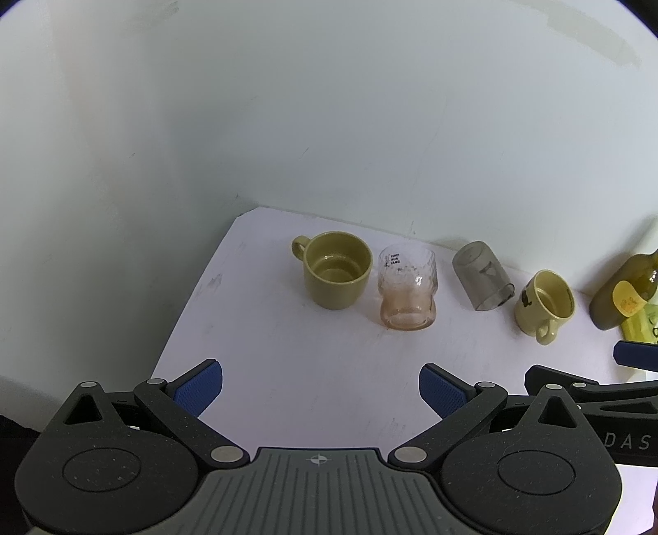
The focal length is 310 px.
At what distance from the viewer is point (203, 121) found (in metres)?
0.391

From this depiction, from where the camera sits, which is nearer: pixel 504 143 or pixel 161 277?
pixel 504 143

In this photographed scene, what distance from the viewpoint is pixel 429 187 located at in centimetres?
41.4

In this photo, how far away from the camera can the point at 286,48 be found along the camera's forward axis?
0.287 metres

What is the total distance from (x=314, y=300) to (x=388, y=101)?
0.284 m

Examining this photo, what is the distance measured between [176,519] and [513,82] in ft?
1.414

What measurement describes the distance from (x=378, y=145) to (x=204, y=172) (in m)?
0.292

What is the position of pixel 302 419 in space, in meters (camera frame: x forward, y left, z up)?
(0.343, 0.022, -0.155)

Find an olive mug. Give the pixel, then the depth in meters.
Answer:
(336, 269), 0.437 meters

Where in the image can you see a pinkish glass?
(408, 292)

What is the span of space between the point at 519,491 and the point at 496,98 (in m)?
0.393

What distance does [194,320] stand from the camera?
40.6 centimetres

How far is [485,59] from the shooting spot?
239 millimetres

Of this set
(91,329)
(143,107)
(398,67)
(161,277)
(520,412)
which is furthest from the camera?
(161,277)

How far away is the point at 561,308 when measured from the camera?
0.385 metres

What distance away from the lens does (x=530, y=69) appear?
8.88 inches

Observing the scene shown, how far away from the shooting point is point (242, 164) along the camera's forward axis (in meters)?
0.451

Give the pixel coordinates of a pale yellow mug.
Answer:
(543, 302)

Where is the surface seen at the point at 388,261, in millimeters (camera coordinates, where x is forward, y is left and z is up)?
(396, -87, 35)

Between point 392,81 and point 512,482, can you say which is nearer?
point 512,482
